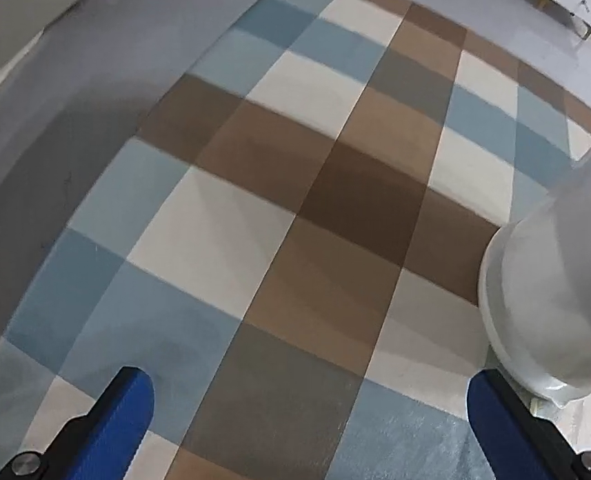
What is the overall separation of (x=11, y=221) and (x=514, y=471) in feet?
2.13

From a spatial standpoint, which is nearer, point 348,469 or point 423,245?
point 348,469

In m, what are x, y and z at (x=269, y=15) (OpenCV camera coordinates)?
(-0.021, -0.176, 0.299)

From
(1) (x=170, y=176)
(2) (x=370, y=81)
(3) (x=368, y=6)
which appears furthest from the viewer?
(3) (x=368, y=6)

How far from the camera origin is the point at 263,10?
30.2 cm

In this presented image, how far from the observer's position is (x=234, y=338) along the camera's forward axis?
18.1cm

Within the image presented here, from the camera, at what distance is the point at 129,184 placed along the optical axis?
0.674 ft

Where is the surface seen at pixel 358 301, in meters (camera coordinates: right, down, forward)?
(0.030, 0.029, 0.202)

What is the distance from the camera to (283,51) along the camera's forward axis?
0.920 feet

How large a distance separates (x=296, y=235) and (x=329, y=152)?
0.200ft

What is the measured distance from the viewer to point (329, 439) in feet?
0.55

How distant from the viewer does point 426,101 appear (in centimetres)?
28.9

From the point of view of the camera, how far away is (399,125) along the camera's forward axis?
0.27 meters

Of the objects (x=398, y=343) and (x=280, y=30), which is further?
(x=280, y=30)

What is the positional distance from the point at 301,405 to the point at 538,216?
0.14 metres

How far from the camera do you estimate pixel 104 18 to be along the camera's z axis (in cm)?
75.8

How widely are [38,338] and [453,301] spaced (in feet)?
0.68

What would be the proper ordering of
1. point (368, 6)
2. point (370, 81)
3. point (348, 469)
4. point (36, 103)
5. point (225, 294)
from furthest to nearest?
point (36, 103) > point (368, 6) > point (370, 81) > point (225, 294) > point (348, 469)

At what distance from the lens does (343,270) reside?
0.21 metres

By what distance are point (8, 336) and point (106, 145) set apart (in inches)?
20.64

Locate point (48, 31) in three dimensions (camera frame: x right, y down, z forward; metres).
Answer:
(-0.524, -0.448, 0.712)

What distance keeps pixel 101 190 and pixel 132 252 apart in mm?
40
